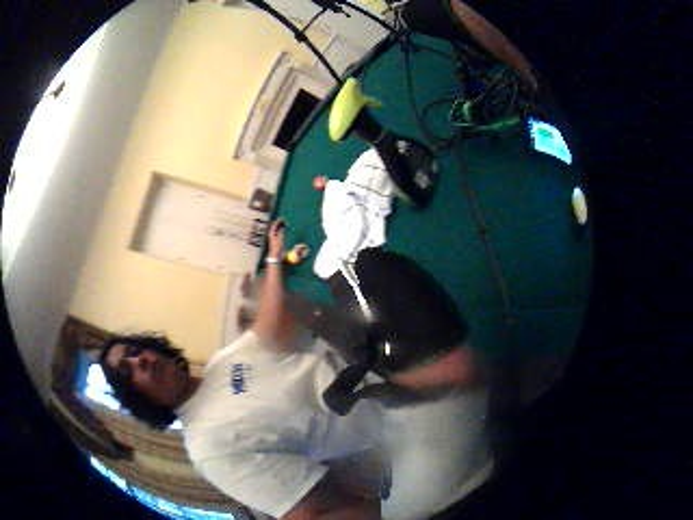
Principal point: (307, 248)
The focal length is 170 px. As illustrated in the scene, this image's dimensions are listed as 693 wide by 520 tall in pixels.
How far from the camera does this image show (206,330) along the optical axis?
7.186ft

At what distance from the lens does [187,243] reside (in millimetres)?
2547

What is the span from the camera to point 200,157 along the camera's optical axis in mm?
2417

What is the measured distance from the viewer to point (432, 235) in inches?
10.28

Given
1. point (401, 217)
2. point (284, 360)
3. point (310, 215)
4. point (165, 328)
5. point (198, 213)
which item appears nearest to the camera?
point (401, 217)

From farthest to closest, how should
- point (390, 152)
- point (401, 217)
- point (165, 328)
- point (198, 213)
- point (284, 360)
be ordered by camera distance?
point (198, 213) > point (165, 328) > point (284, 360) > point (401, 217) > point (390, 152)

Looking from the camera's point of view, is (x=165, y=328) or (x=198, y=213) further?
(x=198, y=213)

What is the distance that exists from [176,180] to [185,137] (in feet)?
2.703

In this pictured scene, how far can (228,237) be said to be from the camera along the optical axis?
2838mm

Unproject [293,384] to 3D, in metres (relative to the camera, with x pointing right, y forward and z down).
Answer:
(-0.039, 0.397, 0.392)

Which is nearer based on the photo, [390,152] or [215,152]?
[390,152]

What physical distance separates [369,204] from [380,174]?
7.3 centimetres

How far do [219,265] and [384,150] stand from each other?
3032 millimetres

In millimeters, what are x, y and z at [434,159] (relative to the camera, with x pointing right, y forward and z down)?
(239, 241, -169)

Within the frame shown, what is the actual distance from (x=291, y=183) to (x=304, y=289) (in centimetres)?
84.0

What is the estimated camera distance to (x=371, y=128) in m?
0.200

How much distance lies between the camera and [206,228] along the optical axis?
2.706 m

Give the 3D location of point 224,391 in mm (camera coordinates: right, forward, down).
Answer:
(-237, 351, 408)

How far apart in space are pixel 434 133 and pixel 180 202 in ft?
11.565

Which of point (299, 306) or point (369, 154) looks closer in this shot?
point (369, 154)

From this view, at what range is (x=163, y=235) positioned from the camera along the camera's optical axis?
2.383 meters

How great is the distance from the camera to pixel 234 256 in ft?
9.328

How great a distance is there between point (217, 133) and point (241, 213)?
1.541m
